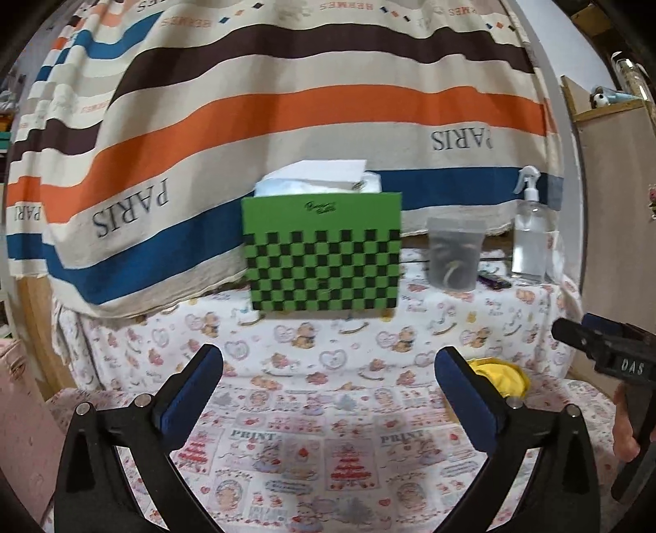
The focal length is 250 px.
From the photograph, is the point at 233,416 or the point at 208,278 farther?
the point at 208,278

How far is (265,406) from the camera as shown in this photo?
303 mm

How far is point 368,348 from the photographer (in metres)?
0.323

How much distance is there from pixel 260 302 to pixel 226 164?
0.600 ft

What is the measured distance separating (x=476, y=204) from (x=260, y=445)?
1.538ft

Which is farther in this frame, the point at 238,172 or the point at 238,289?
the point at 238,289

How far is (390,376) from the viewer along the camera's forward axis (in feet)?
1.115

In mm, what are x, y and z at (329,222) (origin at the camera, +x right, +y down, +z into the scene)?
(3, -55, 264)

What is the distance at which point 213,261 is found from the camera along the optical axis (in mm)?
323

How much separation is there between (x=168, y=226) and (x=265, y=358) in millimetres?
219

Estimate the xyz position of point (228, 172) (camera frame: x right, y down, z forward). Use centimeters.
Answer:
(-12.7, -13.2, 29.2)

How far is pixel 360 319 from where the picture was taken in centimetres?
31.6

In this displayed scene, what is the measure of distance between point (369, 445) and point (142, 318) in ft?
1.222

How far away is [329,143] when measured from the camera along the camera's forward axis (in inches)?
13.44

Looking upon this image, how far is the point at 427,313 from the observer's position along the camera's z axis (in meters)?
0.317

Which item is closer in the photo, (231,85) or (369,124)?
(231,85)

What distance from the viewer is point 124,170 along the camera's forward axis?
22.7 centimetres

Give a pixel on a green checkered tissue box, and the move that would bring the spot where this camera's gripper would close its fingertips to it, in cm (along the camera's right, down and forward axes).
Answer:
[322, 263], offset (-0.4, -4.7, 14.5)
